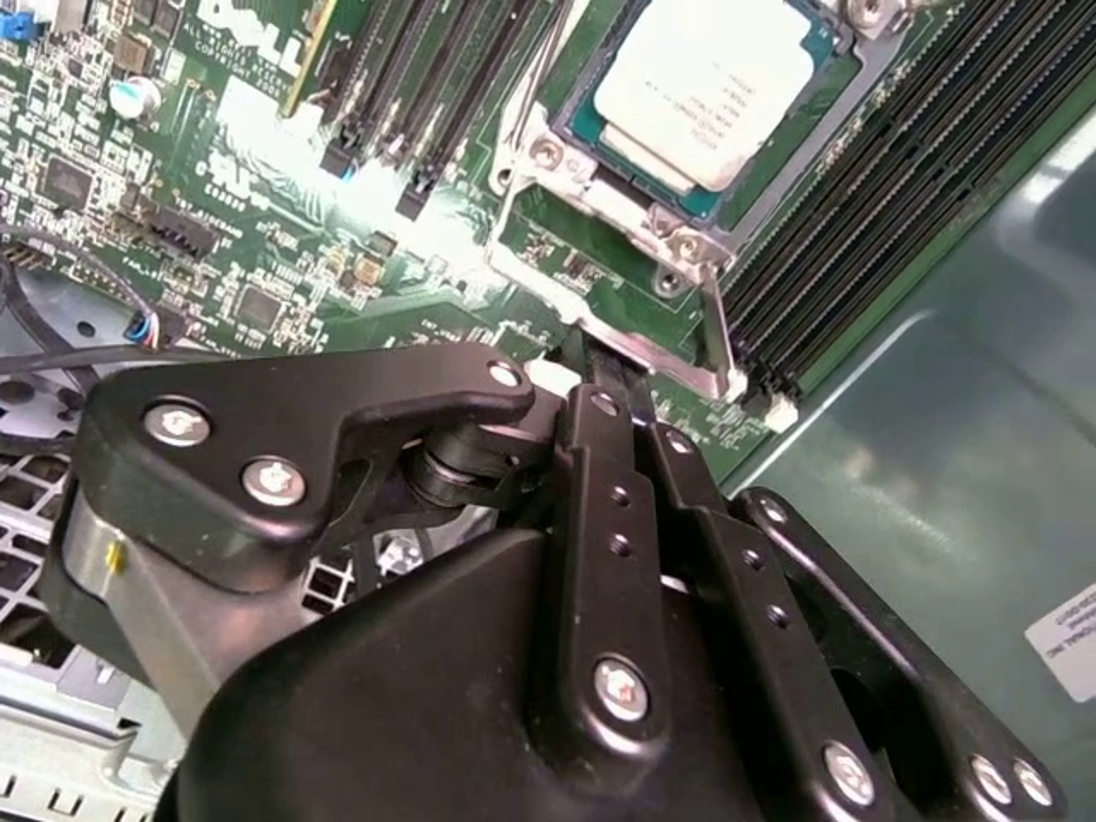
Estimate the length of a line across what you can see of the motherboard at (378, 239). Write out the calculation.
Actual size ≈ 26.0 cm
Opposite edges: (64, 239), (958, 239)
Size in pixels = 958 − 64 = 894 px
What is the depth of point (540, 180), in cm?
18.3
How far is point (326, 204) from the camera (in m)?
0.191
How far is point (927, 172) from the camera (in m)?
0.183
